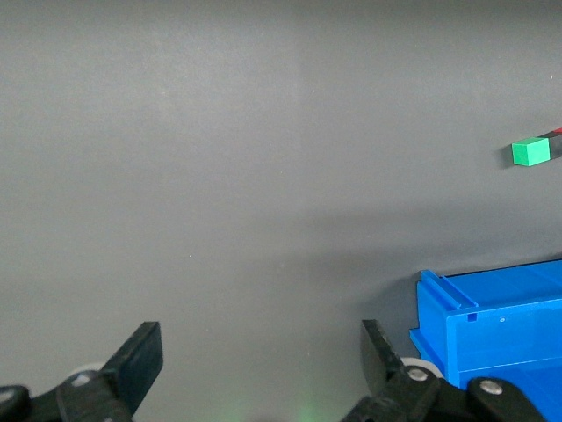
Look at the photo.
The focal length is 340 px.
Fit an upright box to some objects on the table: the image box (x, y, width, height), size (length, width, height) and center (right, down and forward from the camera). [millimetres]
green block: [512, 137, 39, 29]; [41, 40, 31]; [404, -97, 545] mm

